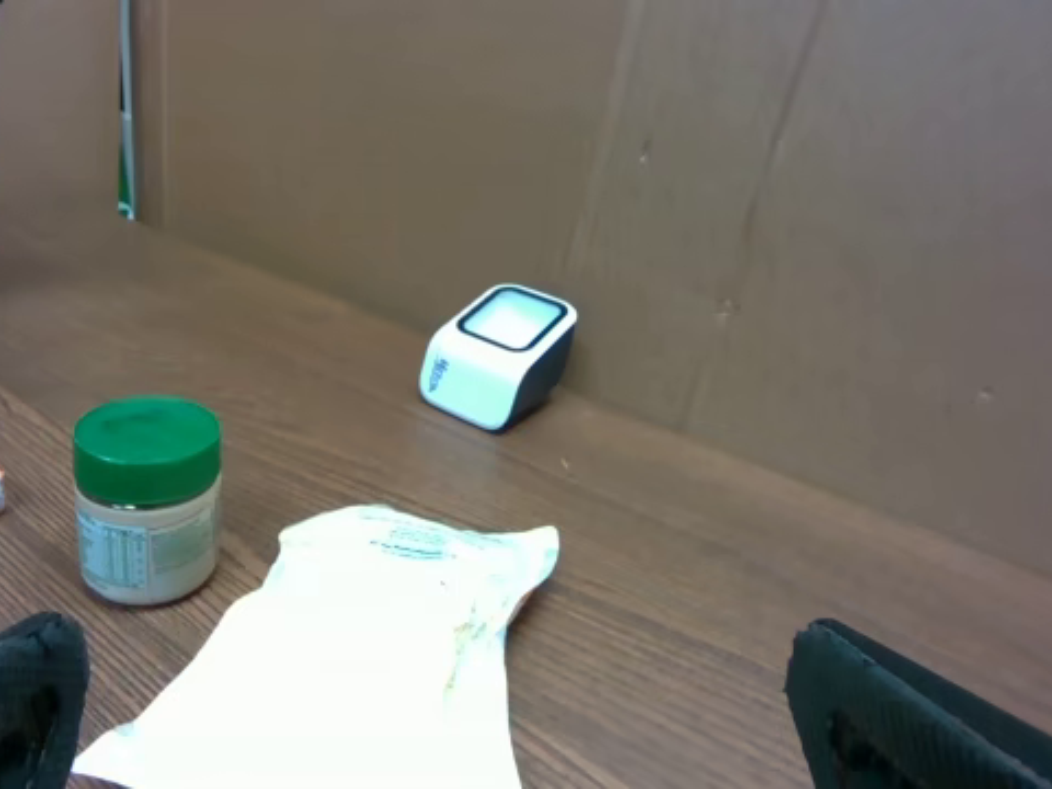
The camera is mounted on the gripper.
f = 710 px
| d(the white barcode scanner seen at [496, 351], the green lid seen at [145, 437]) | 30cm |
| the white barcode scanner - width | 11cm |
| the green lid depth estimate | 33cm |
